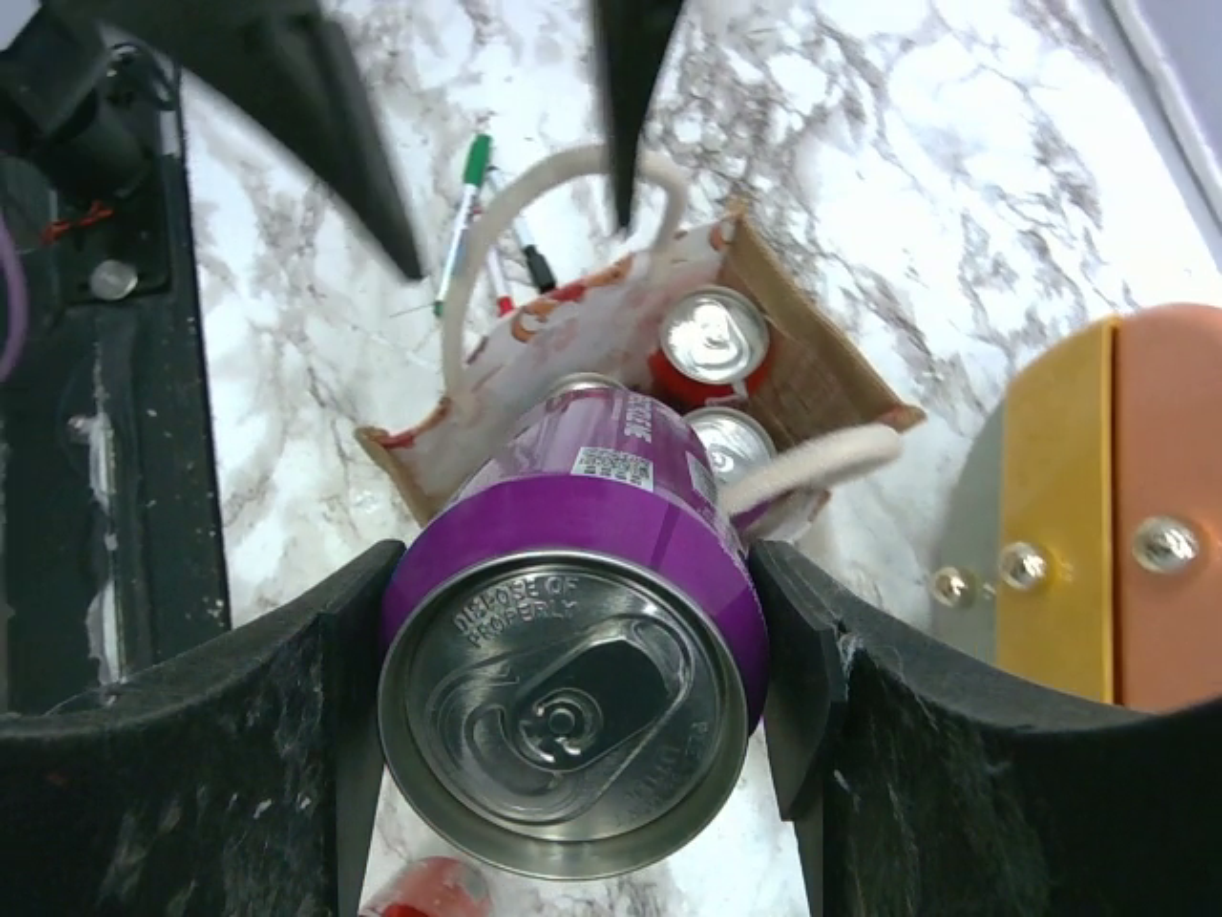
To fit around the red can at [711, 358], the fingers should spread 6cm.
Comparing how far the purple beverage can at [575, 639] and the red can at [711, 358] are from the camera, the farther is the red can.
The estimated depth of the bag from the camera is 38cm.
